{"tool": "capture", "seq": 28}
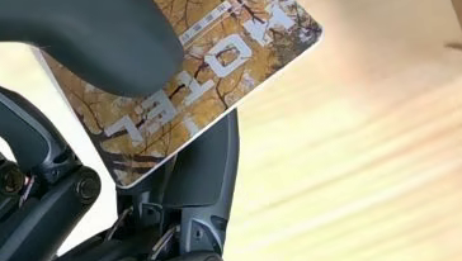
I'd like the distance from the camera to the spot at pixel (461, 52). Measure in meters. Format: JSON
{"estimate_m": 0.252}
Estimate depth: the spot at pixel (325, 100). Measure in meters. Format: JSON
{"estimate_m": 0.255}
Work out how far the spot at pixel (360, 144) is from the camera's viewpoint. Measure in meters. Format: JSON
{"estimate_m": 0.262}
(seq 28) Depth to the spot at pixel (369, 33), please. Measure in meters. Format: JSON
{"estimate_m": 0.247}
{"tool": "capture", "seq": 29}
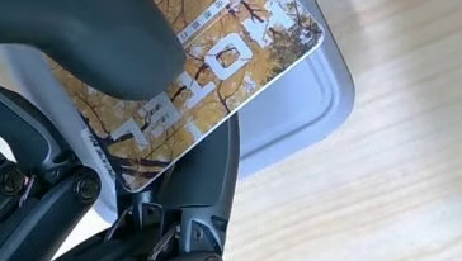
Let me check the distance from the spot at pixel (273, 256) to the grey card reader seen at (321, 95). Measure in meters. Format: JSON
{"estimate_m": 0.066}
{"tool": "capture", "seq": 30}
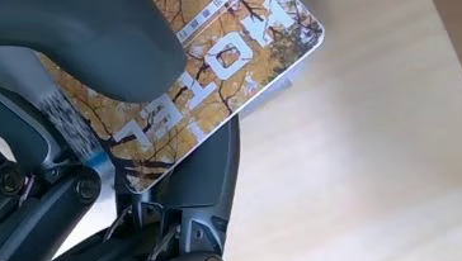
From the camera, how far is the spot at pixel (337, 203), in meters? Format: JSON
{"estimate_m": 0.202}
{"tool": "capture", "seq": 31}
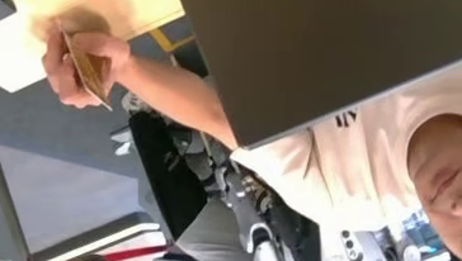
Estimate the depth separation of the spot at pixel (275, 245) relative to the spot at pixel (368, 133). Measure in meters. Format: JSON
{"estimate_m": 1.270}
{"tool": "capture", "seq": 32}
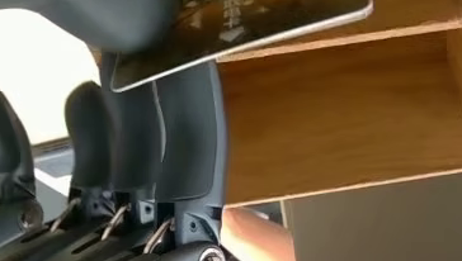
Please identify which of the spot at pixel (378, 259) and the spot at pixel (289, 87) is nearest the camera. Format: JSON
{"estimate": "spot at pixel (289, 87)"}
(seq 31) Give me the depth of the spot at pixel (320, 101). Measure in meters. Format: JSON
{"estimate_m": 0.299}
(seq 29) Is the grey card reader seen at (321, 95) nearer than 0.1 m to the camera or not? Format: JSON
{"estimate": false}
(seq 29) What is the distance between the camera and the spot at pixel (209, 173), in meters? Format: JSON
{"estimate_m": 0.139}
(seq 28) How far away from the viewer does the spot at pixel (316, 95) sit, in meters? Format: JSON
{"estimate_m": 0.254}
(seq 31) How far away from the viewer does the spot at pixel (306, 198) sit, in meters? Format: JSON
{"estimate_m": 0.929}
